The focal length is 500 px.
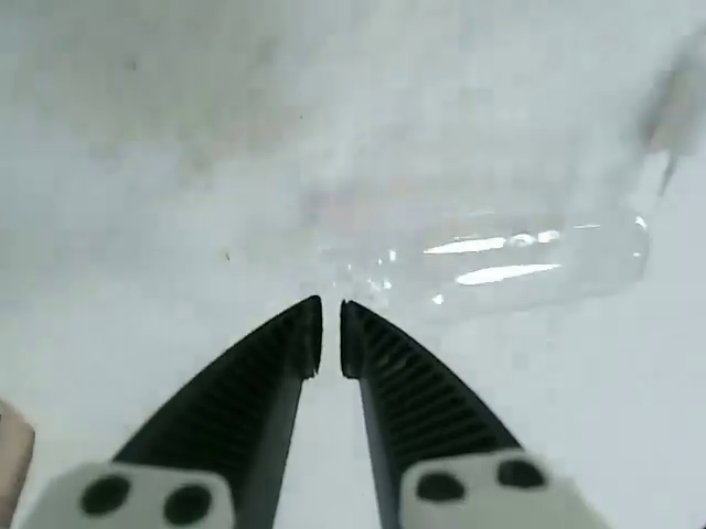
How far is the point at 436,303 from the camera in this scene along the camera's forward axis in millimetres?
212

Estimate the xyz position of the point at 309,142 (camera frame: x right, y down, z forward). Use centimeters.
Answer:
(-1.8, -4.2, 17.1)

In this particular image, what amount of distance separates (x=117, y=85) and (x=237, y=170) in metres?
0.042

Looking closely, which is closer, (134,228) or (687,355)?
(134,228)

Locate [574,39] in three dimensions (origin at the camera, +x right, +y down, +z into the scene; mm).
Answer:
(77, -82, 182)

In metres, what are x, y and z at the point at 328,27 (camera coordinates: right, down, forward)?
(-0.011, -0.075, 0.157)

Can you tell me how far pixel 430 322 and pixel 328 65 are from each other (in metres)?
0.112

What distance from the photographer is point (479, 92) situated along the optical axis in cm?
17.9

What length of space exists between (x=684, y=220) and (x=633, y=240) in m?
0.028

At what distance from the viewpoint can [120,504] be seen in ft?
0.234

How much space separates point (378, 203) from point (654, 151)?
12.4cm

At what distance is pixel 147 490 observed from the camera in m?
0.072

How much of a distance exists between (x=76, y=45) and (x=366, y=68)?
0.086 m

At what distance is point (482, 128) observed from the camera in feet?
0.608

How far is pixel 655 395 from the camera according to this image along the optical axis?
0.919 ft

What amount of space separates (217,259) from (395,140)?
3.00 inches

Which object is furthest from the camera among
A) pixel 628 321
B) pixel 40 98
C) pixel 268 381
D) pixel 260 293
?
pixel 628 321

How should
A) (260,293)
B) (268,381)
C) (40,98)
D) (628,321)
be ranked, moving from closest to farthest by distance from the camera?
(268,381) → (40,98) → (260,293) → (628,321)

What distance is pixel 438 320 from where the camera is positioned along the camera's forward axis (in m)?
0.216

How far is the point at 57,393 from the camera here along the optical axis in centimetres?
17.4

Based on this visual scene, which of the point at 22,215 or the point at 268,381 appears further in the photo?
the point at 22,215

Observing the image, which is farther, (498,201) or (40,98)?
(498,201)

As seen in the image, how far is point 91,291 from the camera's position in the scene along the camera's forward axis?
0.167 m
